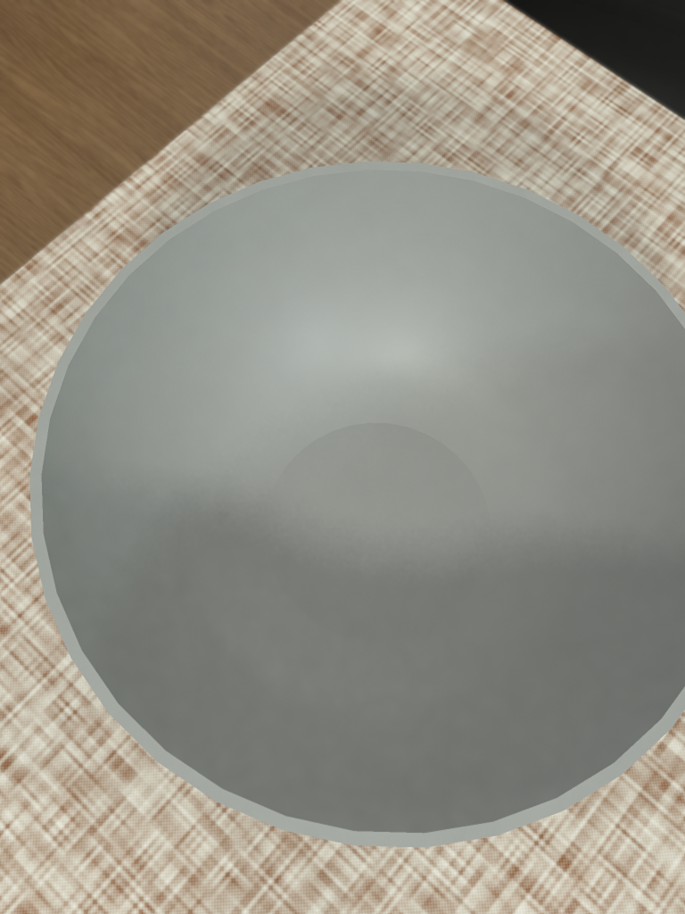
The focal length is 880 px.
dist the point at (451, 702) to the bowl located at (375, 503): 7.0 centimeters
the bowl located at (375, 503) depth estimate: 29.5 centimeters
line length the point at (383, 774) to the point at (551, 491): 10.7 centimeters
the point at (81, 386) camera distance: 24.3 centimeters
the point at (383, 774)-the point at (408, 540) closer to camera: The point at (383, 774)
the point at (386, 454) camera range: 30.1 centimeters
